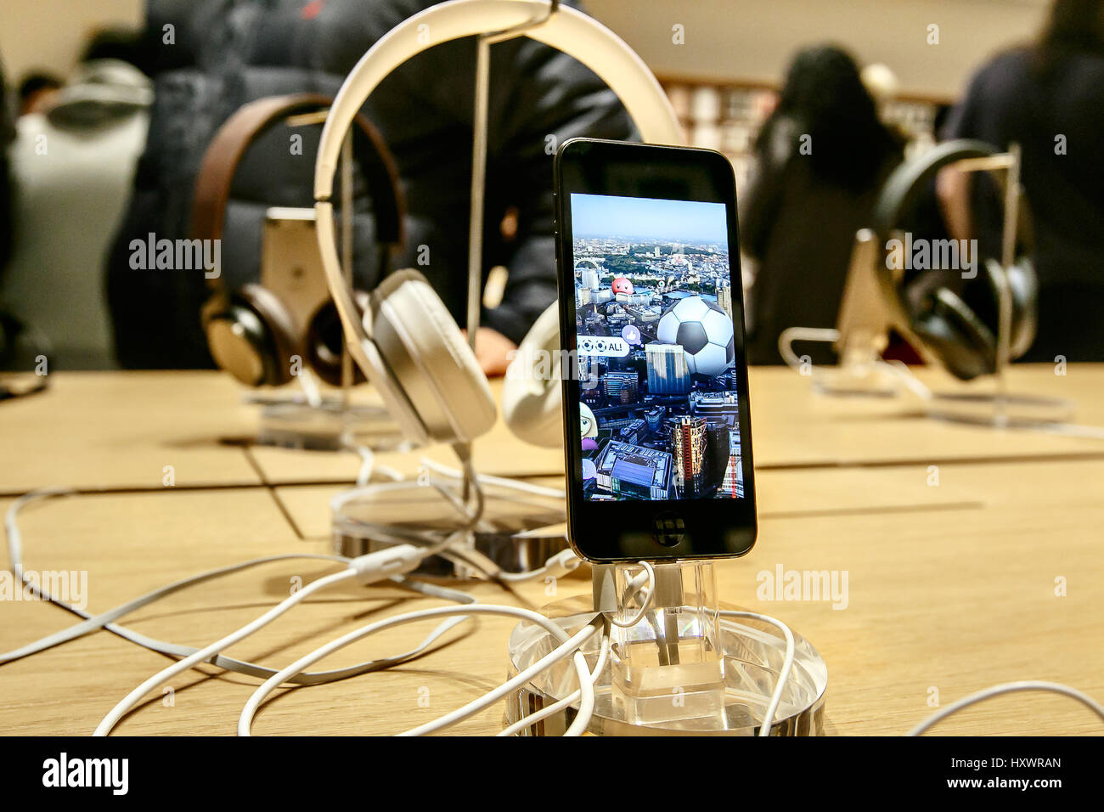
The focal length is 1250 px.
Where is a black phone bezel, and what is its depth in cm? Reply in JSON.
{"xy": [643, 516], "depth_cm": 41.4}
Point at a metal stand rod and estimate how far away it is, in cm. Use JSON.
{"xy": [1005, 285], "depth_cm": 86.4}
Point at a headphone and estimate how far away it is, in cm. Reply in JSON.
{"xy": [254, 306], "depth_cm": 72.5}
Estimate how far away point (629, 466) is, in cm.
41.7
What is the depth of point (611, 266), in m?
0.427
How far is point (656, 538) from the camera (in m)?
0.413
